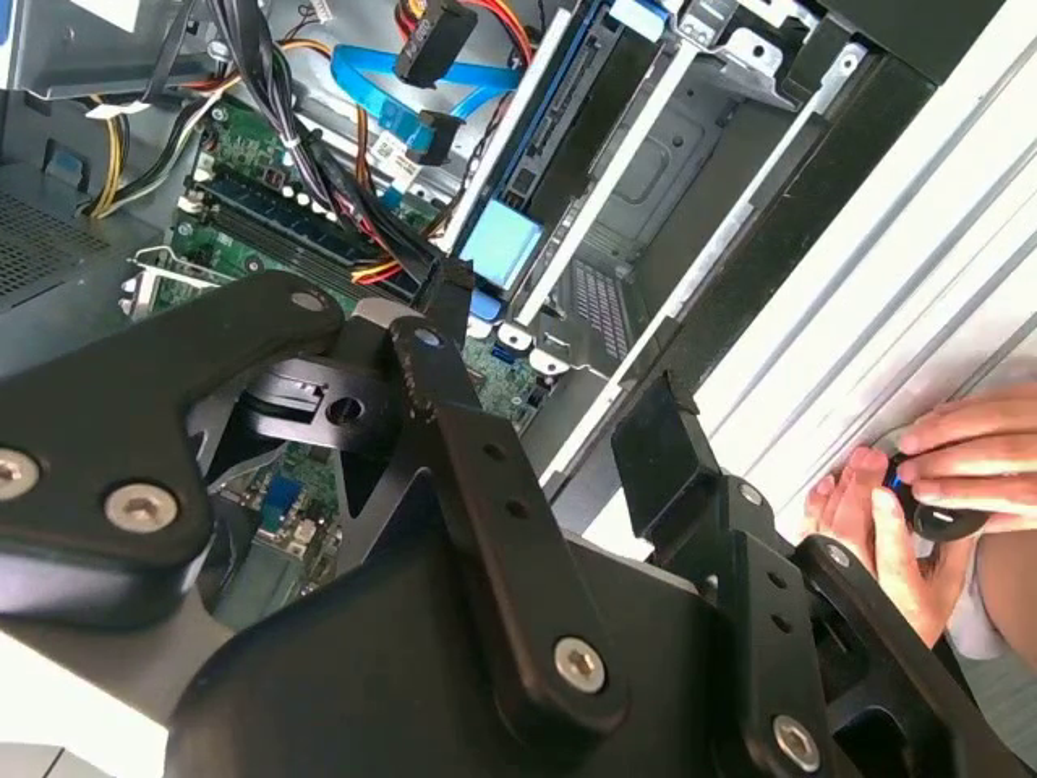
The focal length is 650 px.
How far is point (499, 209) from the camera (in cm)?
22.0
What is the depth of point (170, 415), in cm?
7.1
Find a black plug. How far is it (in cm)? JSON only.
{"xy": [433, 46], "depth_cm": 17.4}
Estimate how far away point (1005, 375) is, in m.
0.407
